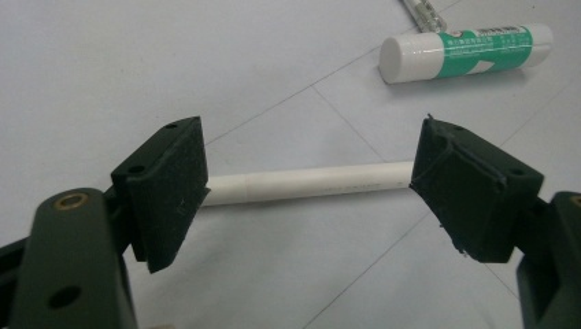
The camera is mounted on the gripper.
<question>the glue stick, width</question>
<answer>2.4 centimetres.</answer>
<question>Need the glue stick's length.</question>
<answer>9.8 centimetres.</answer>
<question>What is the distance between the camera and the glue stick?</question>
<answer>16.3 centimetres.</answer>
